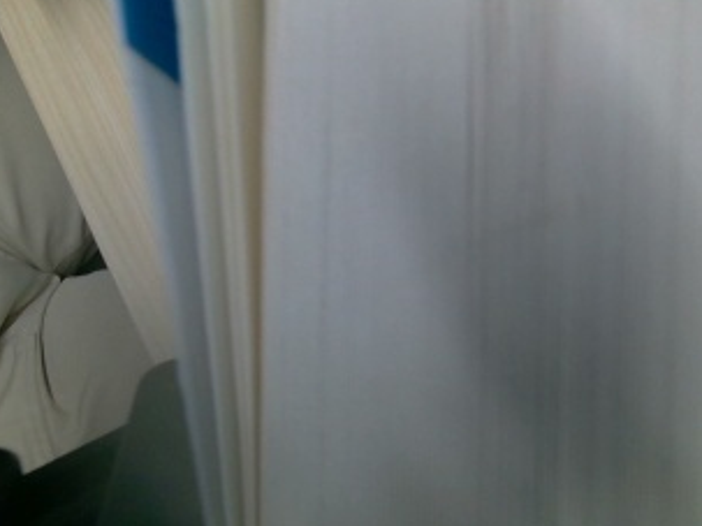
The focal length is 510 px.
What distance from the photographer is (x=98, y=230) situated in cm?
28.3

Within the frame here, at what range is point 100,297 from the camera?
38.0 centimetres

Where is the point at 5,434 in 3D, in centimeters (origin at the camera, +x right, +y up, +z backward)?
(-22.0, -11.0, -32.7)

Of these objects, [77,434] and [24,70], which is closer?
[24,70]

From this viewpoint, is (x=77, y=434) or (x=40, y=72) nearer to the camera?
(x=40, y=72)

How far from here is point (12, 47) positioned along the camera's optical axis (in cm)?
29.1

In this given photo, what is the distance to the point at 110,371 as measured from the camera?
0.34 metres

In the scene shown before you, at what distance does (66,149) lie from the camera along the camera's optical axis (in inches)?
11.28

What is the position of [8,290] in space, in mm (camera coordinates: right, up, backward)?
(-242, -20, -362)

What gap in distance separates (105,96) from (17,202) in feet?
0.47

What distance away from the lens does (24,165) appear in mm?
365

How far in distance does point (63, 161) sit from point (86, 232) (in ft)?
0.47

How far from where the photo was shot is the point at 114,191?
284 mm

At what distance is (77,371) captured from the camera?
0.34 meters

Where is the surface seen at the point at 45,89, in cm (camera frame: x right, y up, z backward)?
(-17.3, 9.9, -28.9)

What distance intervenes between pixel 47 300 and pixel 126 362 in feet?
0.29

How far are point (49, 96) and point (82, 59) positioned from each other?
0.091ft

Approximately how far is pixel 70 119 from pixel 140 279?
100 mm

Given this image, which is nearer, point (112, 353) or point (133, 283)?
point (133, 283)

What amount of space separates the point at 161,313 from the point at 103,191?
76 mm

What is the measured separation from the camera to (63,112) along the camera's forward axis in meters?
0.29
